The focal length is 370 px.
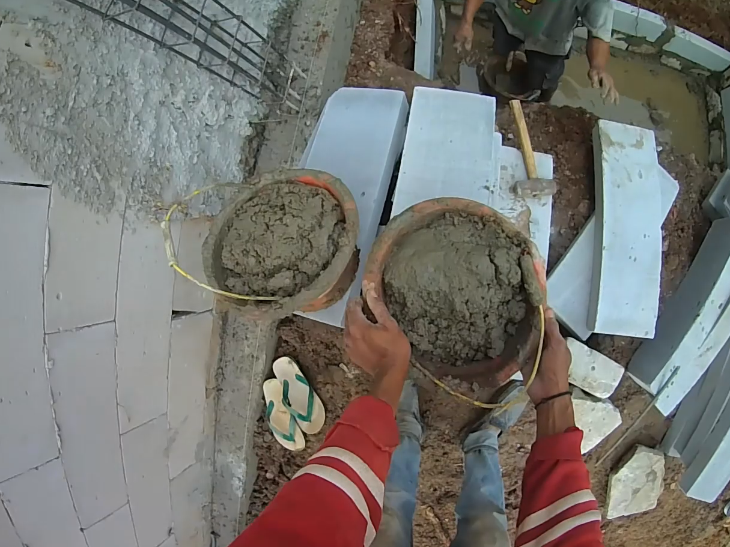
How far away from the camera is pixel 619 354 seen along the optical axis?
38.21 inches

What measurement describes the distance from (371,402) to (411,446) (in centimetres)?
63.8

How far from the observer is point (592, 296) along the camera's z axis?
87.3 cm

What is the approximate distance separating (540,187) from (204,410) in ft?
4.332

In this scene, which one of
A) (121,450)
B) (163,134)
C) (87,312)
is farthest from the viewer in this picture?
(121,450)

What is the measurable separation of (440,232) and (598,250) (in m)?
0.627

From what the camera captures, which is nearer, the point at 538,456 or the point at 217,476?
the point at 538,456

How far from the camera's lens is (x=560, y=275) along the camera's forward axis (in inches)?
37.81

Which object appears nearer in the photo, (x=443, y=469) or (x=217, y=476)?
(x=443, y=469)

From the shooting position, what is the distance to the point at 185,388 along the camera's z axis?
1063mm

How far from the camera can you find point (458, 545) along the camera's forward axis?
576 mm

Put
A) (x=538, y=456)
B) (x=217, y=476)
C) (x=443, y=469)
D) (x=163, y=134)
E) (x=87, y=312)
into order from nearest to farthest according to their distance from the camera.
(x=538, y=456)
(x=87, y=312)
(x=163, y=134)
(x=443, y=469)
(x=217, y=476)

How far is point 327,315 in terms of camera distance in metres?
0.818

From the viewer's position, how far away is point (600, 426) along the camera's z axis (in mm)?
868

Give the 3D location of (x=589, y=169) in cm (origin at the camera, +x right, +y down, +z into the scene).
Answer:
(75.9, -33.7, 103.8)

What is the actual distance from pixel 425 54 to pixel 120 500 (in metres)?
2.255

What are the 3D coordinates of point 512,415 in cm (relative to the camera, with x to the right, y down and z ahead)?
(45.5, 43.2, 100.4)

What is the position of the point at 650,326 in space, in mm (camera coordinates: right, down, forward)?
(789, 153, 782)

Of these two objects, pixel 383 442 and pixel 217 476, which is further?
pixel 217 476

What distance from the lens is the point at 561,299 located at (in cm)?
95.5

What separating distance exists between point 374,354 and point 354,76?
45.45 inches

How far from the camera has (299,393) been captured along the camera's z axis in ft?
3.905

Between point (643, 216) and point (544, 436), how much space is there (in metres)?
0.768
